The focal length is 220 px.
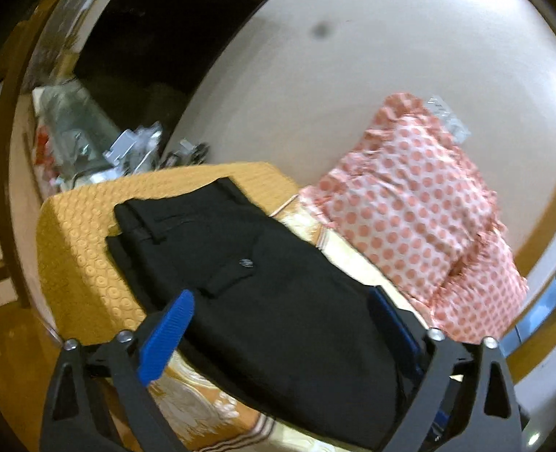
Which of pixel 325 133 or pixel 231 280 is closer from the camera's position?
pixel 231 280

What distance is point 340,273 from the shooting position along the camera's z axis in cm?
32.2

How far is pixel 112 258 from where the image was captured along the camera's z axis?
0.137 meters

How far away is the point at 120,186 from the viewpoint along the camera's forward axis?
0.191 m

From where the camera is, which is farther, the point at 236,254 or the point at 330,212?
the point at 330,212

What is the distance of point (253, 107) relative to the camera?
65.1cm

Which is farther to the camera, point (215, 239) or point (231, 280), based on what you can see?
point (215, 239)

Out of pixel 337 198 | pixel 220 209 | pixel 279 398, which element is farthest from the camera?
pixel 337 198

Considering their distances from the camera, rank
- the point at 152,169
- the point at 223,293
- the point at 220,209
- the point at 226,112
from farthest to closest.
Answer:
the point at 226,112
the point at 152,169
the point at 220,209
the point at 223,293

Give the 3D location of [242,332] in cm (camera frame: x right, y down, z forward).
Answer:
(-2.6, 7.8, 15.0)

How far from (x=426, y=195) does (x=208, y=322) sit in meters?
0.576

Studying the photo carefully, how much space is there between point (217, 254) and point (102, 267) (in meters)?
0.101

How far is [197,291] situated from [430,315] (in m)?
0.619

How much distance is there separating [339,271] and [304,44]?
68.6cm

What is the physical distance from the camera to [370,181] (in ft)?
1.673

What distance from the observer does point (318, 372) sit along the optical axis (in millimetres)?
163

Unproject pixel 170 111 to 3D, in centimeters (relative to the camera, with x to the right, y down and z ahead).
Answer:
(-31.6, -34.0, 54.1)

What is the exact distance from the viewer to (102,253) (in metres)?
0.133

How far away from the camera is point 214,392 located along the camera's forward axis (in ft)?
0.379

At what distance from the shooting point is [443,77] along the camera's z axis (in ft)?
1.435

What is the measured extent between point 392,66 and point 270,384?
78.6cm

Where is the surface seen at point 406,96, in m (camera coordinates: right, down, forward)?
(0.376, -0.385, 0.496)

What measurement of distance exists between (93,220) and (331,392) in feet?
0.836
